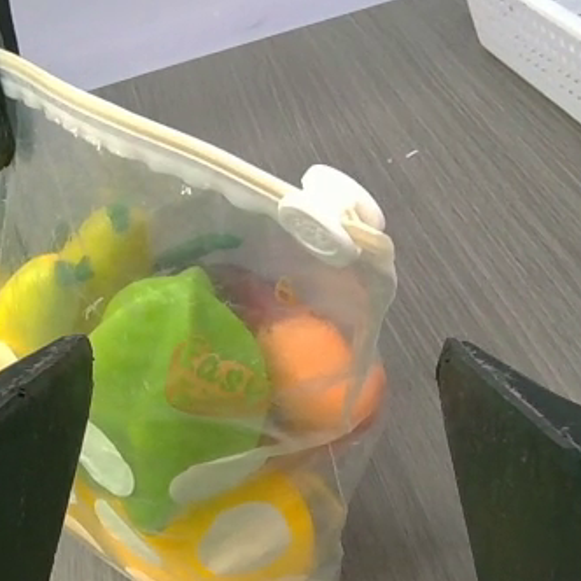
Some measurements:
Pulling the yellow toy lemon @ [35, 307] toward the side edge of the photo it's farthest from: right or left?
Right.
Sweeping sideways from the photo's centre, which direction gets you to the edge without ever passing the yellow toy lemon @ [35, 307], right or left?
Right.
